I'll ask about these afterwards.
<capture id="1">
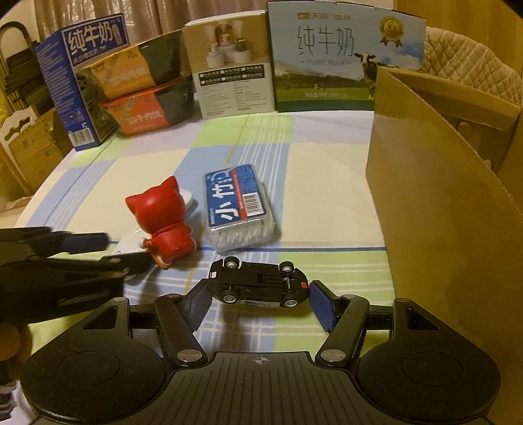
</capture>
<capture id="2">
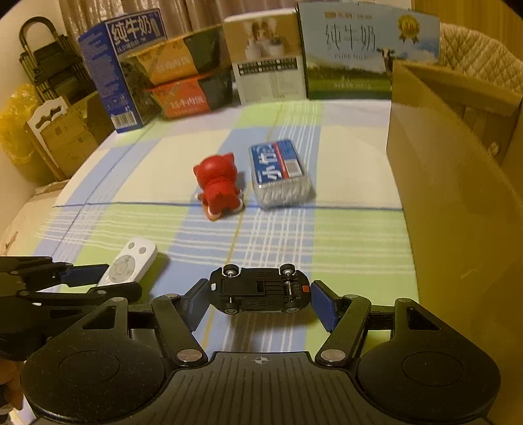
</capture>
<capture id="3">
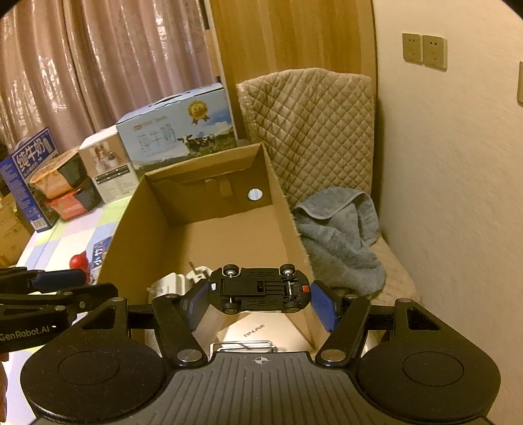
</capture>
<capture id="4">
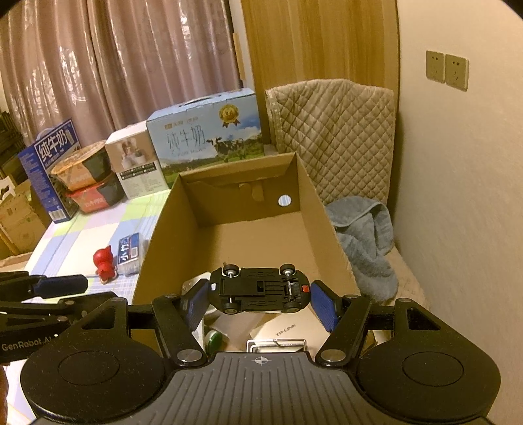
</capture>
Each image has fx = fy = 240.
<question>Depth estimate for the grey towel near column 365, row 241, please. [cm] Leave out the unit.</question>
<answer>69.2</answer>
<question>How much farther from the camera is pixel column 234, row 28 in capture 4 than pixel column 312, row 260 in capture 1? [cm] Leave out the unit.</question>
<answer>78.1</answer>
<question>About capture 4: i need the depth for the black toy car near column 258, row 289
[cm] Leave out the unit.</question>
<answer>13.1</answer>
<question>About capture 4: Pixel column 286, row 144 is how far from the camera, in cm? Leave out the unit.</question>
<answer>67.9</answer>
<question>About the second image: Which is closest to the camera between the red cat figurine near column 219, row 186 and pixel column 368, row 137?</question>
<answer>red cat figurine near column 219, row 186</answer>
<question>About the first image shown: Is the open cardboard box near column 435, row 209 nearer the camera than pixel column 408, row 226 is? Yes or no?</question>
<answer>Yes</answer>
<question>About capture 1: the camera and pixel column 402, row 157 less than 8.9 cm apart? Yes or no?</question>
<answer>No</answer>
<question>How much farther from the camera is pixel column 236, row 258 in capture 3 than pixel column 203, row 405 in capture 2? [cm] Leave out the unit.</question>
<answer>33.5</answer>
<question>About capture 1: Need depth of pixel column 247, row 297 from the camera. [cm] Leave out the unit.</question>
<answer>13.0</answer>
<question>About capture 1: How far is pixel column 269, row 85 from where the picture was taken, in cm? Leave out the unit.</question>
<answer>34.7</answer>
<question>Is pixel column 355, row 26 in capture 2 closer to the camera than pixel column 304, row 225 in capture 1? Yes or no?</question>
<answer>No</answer>
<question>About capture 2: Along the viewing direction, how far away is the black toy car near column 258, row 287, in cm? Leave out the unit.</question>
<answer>13.1</answer>
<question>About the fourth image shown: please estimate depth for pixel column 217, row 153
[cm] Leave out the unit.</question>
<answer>57.9</answer>
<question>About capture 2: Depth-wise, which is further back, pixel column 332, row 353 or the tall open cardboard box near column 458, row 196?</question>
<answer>tall open cardboard box near column 458, row 196</answer>
